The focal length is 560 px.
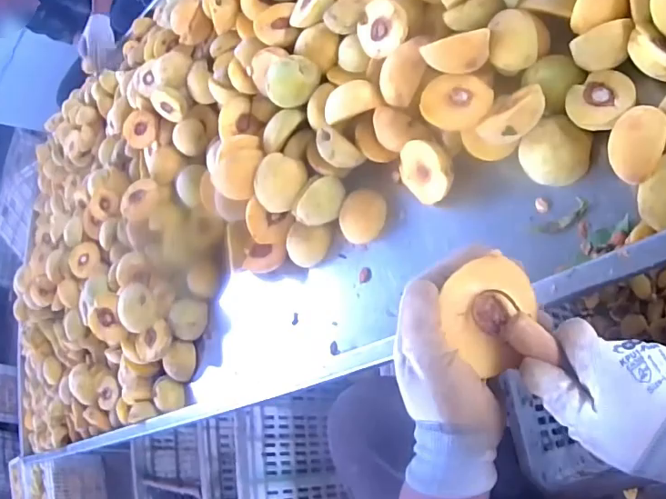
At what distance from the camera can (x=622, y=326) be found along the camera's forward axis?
73.0 cm

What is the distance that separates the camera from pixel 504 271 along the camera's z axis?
35.2 cm

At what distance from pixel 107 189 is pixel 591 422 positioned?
100.8 centimetres

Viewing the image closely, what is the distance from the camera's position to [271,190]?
25.56 inches

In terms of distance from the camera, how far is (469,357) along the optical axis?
0.346 m

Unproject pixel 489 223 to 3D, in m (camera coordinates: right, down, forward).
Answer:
(0.150, -0.025, 0.523)

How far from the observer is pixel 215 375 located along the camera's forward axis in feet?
2.684

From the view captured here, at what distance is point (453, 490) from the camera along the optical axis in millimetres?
326

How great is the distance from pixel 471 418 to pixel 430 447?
3.3cm

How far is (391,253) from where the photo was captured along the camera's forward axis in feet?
1.978

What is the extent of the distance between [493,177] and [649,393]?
303 mm

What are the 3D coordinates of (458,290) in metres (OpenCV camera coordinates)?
(0.080, 0.026, 0.351)

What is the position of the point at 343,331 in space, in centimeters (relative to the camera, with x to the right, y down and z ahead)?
(1.1, 9.1, 62.6)

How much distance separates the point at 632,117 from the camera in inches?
15.16

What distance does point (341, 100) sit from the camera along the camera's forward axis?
1.937ft
